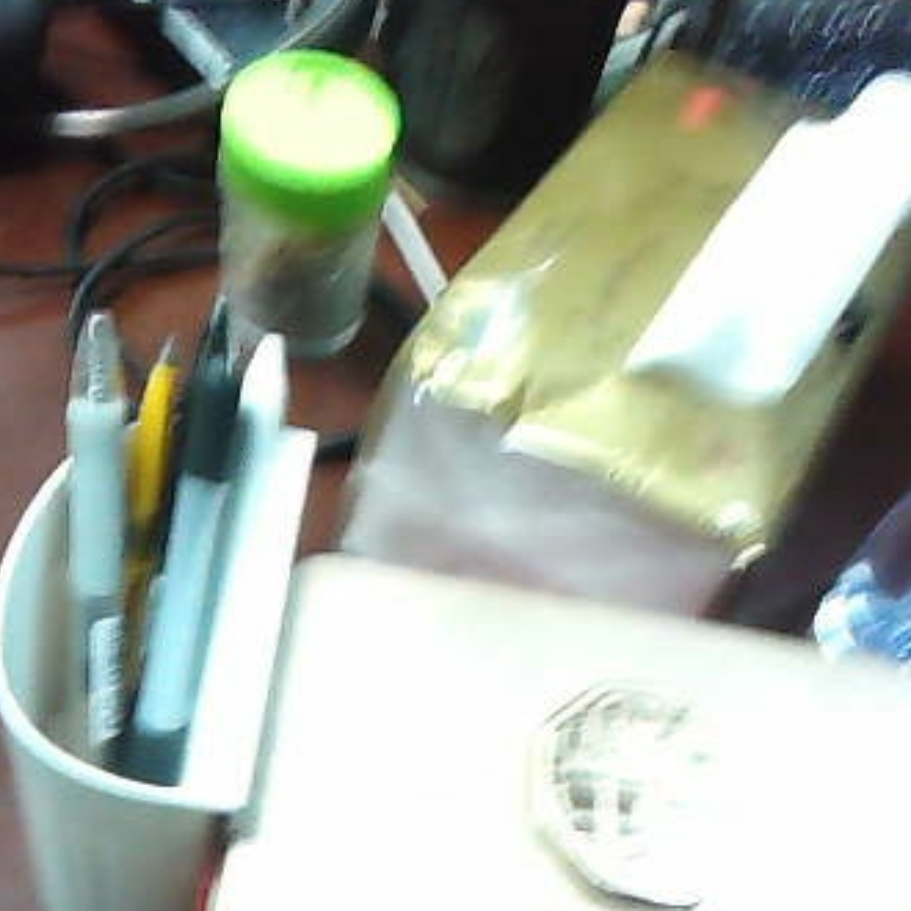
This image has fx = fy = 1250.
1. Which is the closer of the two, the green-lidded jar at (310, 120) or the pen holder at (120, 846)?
It's the pen holder.
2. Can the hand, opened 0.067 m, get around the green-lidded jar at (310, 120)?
Yes
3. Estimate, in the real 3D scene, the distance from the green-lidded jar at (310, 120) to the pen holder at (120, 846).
The distance is about 0.227 m.
